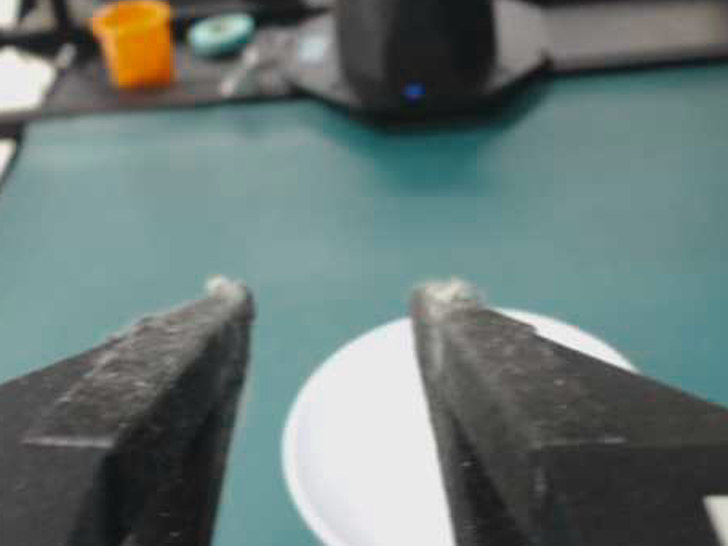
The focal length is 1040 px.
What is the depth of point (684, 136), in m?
0.719
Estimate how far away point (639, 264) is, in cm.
60.7
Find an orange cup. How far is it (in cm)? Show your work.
Pixel: (135, 39)
Edge pixels: (99, 45), (174, 40)
Apparent size = sqrt((174 - 99)^2 + (45 - 40)^2) = 75 px
Actual size ≈ 6.1 cm
Distance from the camera = focal length * actual size / apparent size = 1040 * 6.1 / 75 = 84.6 cm
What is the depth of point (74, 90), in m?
0.885
